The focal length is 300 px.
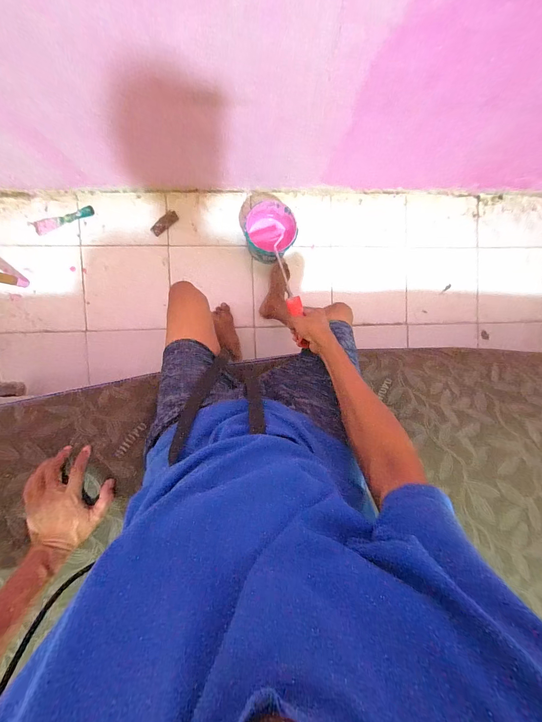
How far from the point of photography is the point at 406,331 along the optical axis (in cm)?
118.4

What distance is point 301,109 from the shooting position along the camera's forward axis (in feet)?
2.390

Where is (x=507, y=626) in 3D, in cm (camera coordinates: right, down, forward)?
(16.2, 18.2, 20.2)

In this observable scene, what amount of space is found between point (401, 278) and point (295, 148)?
621mm

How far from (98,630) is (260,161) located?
1.139m

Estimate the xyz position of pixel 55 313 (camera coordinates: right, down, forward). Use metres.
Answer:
(-0.773, -0.171, 1.057)

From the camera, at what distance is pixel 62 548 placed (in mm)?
421

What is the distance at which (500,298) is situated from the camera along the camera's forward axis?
1191 mm

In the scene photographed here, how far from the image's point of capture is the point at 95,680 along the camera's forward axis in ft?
0.823

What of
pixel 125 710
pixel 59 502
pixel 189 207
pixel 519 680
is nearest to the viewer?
pixel 519 680

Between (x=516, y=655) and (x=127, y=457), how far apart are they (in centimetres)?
50.0

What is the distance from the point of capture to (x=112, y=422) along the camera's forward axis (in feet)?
1.680

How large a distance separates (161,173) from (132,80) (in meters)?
0.360

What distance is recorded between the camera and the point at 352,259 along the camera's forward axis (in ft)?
3.843

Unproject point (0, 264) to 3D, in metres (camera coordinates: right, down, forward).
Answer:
(-0.938, -0.336, 1.024)

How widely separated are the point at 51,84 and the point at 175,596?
40.73 inches

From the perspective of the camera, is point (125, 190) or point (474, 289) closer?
point (125, 190)

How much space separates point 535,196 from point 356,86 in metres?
1.014

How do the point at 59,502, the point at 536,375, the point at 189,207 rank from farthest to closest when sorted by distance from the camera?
1. the point at 189,207
2. the point at 536,375
3. the point at 59,502

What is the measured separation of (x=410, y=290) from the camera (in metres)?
1.169

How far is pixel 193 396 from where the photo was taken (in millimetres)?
478

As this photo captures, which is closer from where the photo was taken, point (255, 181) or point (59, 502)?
point (59, 502)

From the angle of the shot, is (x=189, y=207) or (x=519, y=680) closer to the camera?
(x=519, y=680)
